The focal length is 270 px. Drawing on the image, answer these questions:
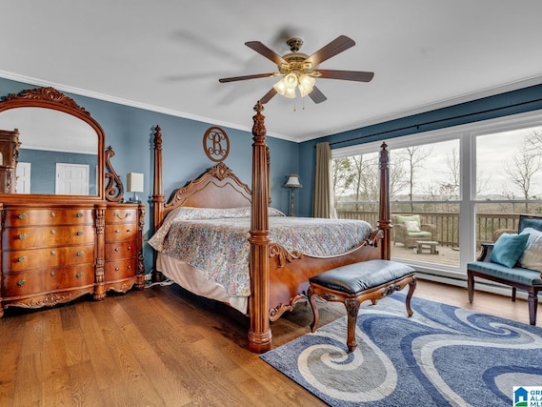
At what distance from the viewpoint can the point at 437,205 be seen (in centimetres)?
421

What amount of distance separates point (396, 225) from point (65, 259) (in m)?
4.69

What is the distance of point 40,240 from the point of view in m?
2.67

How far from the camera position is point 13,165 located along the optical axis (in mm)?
2844

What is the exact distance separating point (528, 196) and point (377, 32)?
290 cm

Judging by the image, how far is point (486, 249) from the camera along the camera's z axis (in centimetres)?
312

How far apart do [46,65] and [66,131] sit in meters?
0.76

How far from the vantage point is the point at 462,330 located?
2374 millimetres

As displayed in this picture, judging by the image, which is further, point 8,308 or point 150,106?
point 150,106

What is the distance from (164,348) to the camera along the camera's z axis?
6.63 feet

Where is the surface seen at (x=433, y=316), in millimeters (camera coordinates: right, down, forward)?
(1562, 1091, 2655)

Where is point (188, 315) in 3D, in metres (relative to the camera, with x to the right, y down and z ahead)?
(-0.82, 1.10, 2.63)

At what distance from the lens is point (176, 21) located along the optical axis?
6.72ft

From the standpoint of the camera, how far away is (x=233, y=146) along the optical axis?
4772 mm

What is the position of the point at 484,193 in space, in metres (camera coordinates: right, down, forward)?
(2.84, -0.13, 3.70)

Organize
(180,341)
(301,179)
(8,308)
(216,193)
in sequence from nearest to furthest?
(180,341) → (8,308) → (216,193) → (301,179)

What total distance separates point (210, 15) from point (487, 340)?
10.8 ft

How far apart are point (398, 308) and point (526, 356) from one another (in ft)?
3.29

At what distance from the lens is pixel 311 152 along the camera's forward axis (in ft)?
18.6

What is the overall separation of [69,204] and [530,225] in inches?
199

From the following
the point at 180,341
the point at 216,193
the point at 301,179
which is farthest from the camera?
the point at 301,179

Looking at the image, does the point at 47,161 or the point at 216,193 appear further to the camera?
the point at 216,193

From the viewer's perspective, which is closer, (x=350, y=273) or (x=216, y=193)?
(x=350, y=273)
